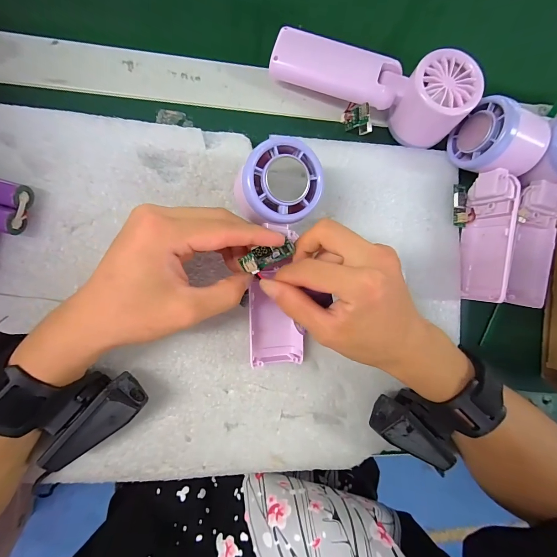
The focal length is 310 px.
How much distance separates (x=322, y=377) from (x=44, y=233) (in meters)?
0.246

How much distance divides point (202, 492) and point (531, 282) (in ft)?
1.130

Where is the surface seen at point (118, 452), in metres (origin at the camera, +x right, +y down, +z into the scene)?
(-0.123, 0.134, 0.235)

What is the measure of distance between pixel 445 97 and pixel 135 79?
0.251 meters

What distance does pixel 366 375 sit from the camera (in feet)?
0.870

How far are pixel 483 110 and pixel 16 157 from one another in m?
0.370

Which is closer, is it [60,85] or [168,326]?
[168,326]

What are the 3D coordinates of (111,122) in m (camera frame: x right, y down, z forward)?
(-0.132, -0.124, 0.241)

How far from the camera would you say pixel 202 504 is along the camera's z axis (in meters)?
0.239

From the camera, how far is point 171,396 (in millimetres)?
241

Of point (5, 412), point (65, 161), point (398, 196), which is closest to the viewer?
point (5, 412)

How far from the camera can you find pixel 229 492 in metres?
0.244

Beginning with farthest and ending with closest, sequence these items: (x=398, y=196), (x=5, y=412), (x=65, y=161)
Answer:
(x=398, y=196)
(x=65, y=161)
(x=5, y=412)

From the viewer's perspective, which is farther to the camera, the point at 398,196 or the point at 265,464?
the point at 398,196

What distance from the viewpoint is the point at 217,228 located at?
179 mm

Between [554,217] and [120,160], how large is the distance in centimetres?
38.1

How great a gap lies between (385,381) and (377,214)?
147 mm

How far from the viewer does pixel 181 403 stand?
242 millimetres

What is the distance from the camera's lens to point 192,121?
0.859 ft

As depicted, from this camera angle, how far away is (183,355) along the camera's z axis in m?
0.245

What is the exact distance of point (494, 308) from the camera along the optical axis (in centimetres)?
29.1

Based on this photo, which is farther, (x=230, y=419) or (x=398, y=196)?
(x=398, y=196)

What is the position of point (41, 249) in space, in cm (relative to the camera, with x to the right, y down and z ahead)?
(-18.0, -2.2, 23.2)
